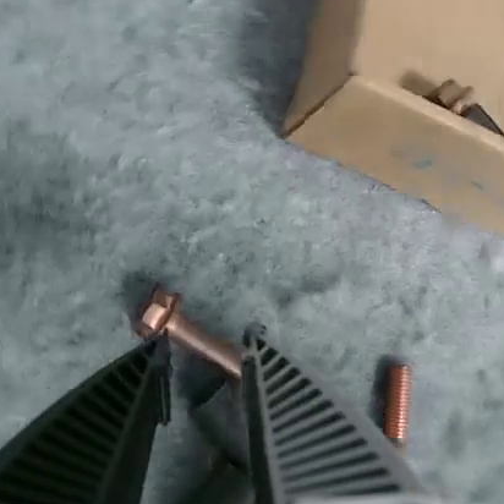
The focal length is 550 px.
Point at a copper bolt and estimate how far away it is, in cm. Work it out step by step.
Location: (160, 315)
Edge pixels: (144, 308), (235, 349)
Apparent size = sqrt((235 - 144)**2 + (349 - 308)**2) = 100 px
Actual size ~ 3.5 cm
Depth = focal length * actual size / apparent size = 550 * 3.5 / 100 = 19.2 cm
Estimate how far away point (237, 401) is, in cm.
18.2
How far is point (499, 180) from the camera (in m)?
0.197
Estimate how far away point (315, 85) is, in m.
0.198
